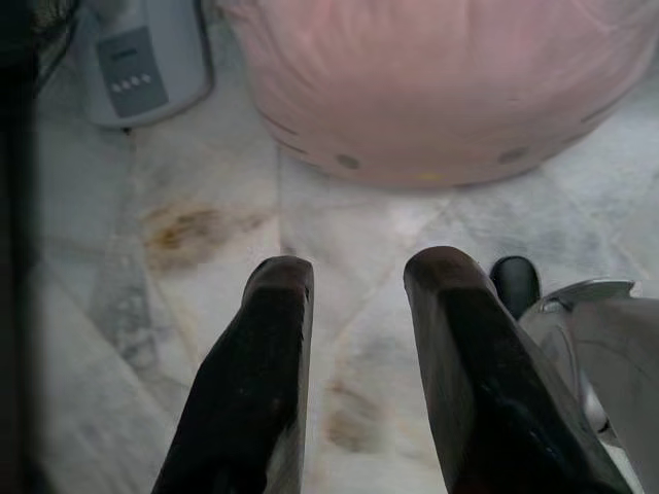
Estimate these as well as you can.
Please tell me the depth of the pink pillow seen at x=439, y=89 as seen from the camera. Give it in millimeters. 369 millimeters
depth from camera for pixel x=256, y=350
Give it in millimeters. 62 millimeters
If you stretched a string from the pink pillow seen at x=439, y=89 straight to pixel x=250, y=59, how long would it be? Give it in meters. 0.19 meters
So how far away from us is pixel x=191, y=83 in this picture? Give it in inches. 26 inches
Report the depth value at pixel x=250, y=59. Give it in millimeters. 411 millimeters
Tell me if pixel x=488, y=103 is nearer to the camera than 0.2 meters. no
